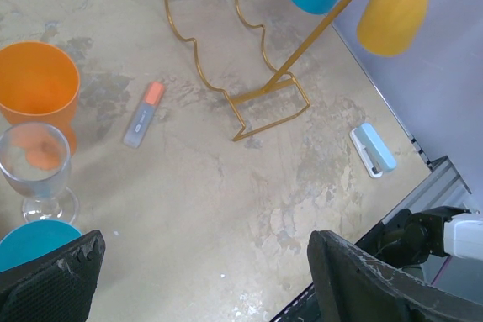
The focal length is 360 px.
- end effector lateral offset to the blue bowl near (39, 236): Left: 16.6 centimeters.
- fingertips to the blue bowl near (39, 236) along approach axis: 9.7 centimeters.
